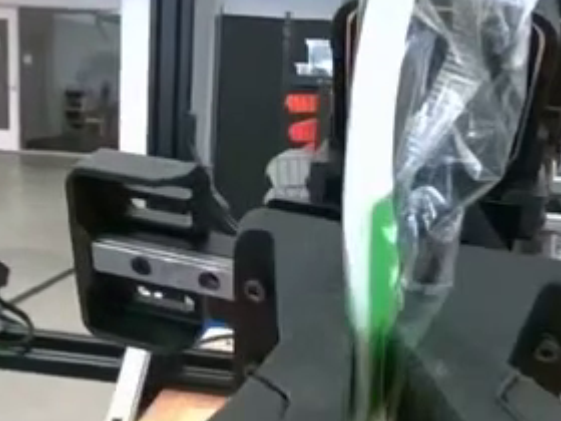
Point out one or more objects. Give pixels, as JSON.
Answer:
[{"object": "wrapper", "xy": [441, 107]}]

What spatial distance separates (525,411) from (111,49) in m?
5.310

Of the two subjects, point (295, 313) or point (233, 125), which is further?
point (233, 125)

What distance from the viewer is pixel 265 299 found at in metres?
0.155

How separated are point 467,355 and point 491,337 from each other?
5.4 centimetres

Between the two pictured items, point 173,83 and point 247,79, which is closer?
point 173,83

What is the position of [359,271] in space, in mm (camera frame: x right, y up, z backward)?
(11, -8, -88)

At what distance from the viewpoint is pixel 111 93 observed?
5088 mm

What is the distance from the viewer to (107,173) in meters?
0.176

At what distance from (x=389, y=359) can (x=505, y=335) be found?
5.0cm

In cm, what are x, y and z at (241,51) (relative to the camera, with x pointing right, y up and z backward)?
(-28.1, 115.2, -468.0)

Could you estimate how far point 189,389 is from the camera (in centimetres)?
69.4

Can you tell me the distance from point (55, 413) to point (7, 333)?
65.23 inches

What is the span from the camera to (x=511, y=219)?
0.562ft

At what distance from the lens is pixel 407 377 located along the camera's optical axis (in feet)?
0.268

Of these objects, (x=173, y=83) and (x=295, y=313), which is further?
(x=173, y=83)

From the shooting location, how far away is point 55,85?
5.087 m

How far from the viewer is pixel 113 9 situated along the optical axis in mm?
5007
